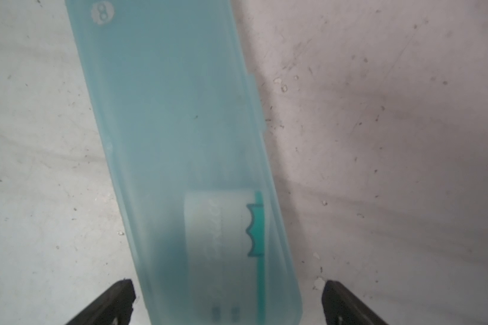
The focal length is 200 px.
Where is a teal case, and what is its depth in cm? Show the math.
Position in the image: (171, 86)
Edge pixels: (114, 188), (265, 150)
Span in pixels = sqrt((265 - 114)^2 + (188 - 150)^2) = 156 px
Actual span ≈ 8.3 cm
Depth = focal length * actual span / span in pixels = 200 * 8.3 / 156 = 10.6 cm
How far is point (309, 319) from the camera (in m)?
0.109
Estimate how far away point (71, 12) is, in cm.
10.6
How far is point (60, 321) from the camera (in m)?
0.112
